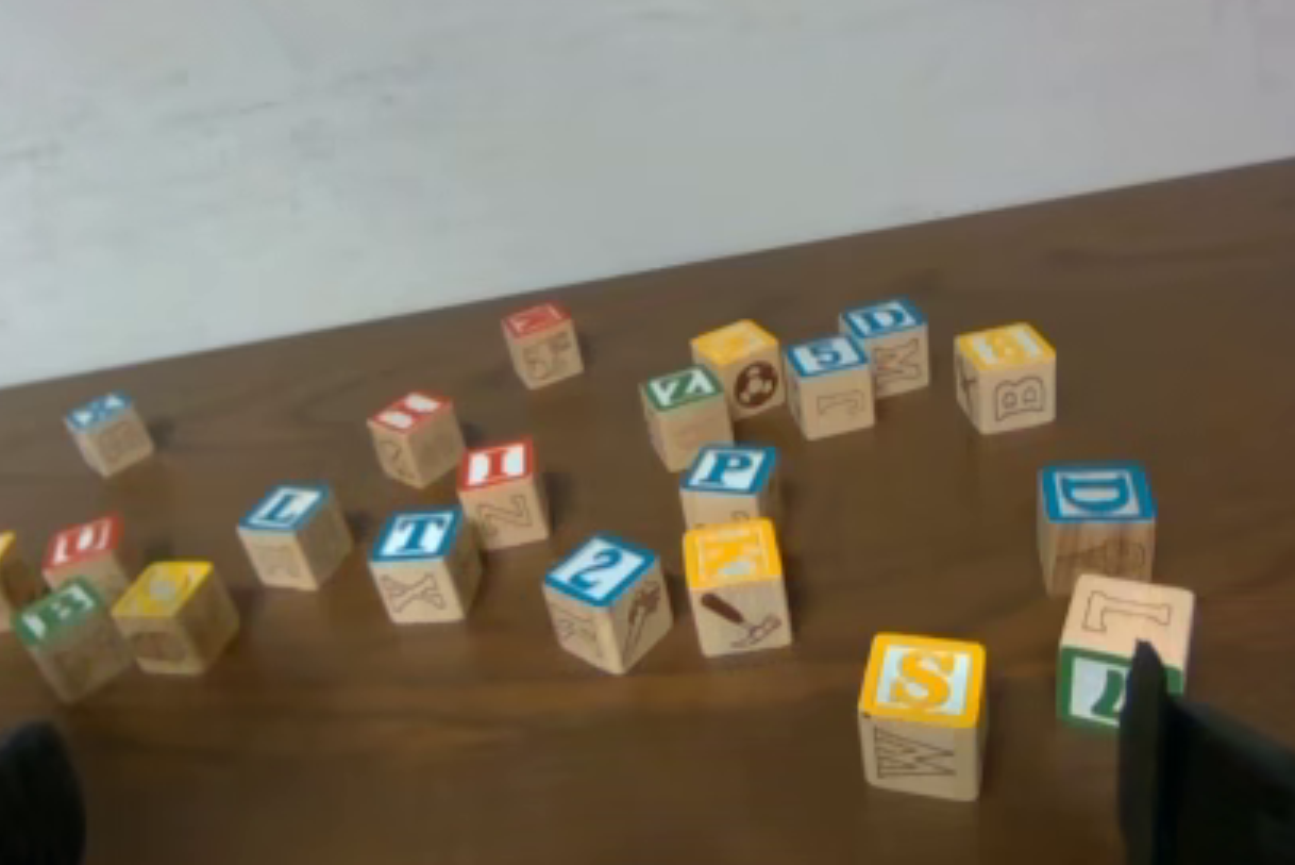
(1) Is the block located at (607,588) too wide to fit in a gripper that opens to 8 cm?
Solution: No.
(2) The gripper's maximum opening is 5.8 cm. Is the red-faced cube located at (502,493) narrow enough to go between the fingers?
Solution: Yes.
